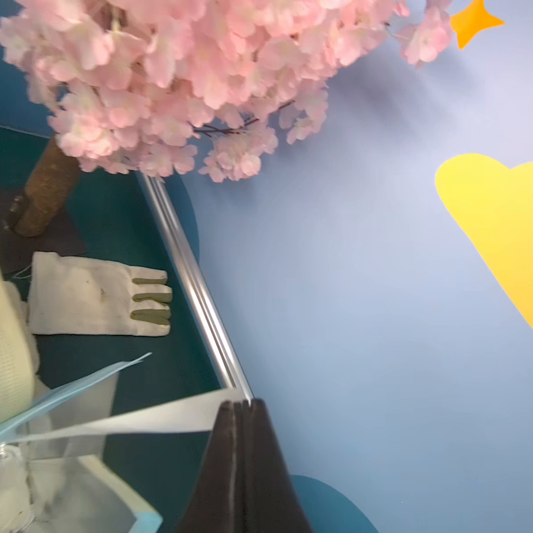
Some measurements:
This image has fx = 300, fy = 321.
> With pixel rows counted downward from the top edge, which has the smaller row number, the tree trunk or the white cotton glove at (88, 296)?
the tree trunk
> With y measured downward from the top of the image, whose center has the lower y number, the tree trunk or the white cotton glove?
the tree trunk
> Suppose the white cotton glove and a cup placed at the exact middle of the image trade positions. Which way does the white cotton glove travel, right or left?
right
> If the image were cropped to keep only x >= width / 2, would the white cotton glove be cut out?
yes
